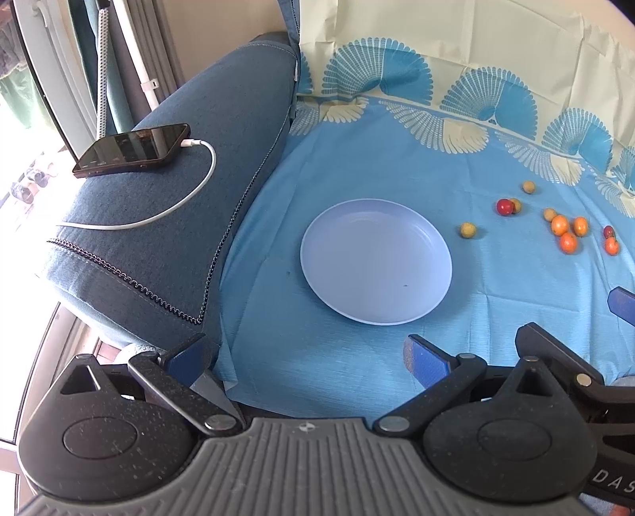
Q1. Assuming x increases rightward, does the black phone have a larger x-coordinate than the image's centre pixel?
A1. no

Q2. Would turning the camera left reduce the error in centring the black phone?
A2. yes

